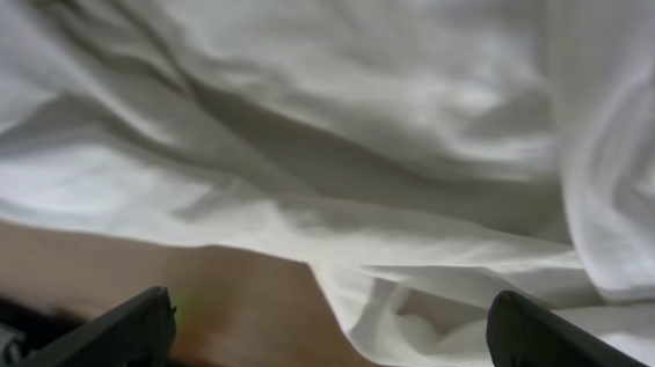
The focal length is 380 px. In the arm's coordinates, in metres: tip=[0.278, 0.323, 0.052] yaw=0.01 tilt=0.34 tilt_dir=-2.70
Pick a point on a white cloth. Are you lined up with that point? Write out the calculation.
White cloth: at (412, 125)
Spot straight below the gripper: (364, 219)
Gap right in the image ≈ 0.009 m
Gap up in the image ≈ 0.025 m
Image right, in the arm's axes = (cos(yaw), sin(yaw)) = (cos(0.01), sin(0.01)) = (1.000, 0.010)
Image up, in the arm's axes = (-sin(yaw), cos(yaw)) = (-0.010, 1.000)
Move = gap right · image right + gap up · image up = 0.009 · (1.000, 0.010) + 0.025 · (-0.010, 1.000) = (0.009, 0.025) m
Target = tip + move = (0.278, 0.323) + (0.009, 0.025) = (0.287, 0.348) m
Length of the move = √(0.009² + 0.025²) = 0.027 m
Lined up (within 0.02 m)? 0.027 ≥ 0.02, so no
